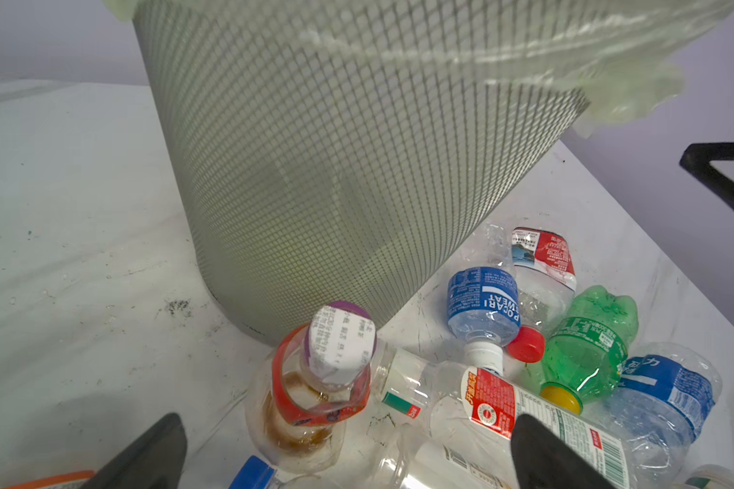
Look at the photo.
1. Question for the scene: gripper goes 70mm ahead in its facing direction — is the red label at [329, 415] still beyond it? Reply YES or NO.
NO.
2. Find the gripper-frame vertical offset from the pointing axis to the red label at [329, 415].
62mm down.
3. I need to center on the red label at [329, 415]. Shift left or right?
left
